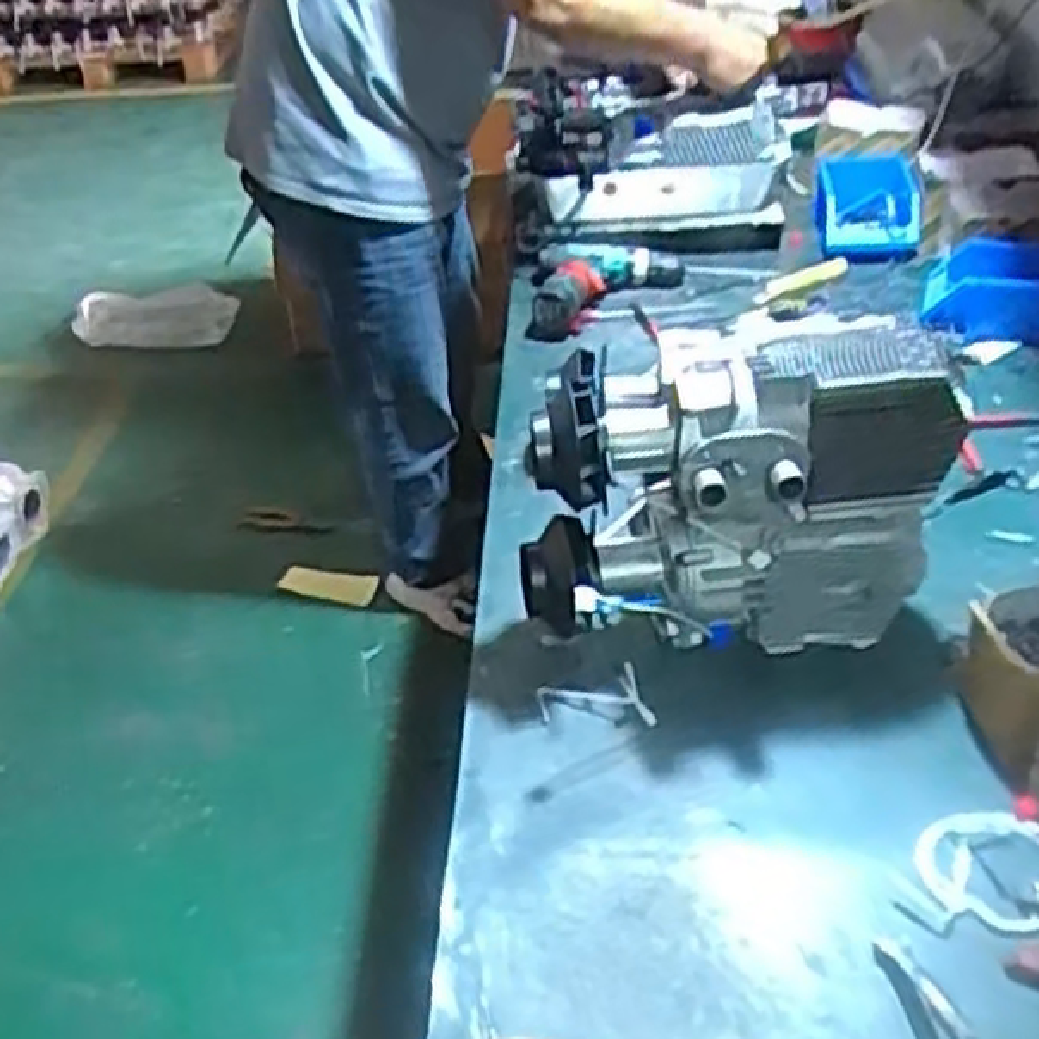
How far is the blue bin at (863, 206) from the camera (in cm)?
166.7
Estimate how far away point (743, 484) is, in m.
0.94
